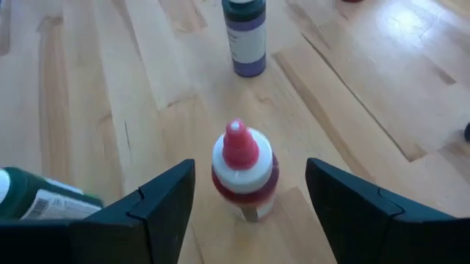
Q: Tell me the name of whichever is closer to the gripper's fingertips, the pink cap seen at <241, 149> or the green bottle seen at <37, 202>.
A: the pink cap
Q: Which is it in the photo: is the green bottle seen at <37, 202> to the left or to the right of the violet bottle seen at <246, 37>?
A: left
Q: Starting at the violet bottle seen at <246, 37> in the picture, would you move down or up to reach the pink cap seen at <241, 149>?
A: down
